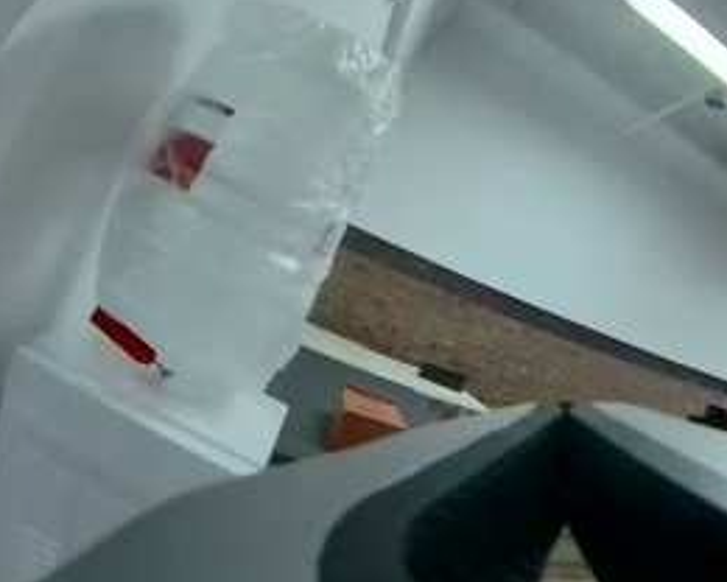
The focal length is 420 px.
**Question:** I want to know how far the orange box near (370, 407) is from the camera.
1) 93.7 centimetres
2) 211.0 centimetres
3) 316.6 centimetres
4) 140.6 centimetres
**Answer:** 1)

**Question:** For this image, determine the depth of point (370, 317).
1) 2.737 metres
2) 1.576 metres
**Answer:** 1)

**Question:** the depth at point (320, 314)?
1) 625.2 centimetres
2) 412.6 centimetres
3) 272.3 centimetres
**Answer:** 3)

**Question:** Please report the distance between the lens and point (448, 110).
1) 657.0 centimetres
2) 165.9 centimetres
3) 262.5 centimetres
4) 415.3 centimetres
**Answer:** 3)

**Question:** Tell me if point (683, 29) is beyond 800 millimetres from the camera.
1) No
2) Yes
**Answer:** 2)

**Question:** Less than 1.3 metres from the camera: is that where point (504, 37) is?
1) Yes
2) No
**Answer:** 2)

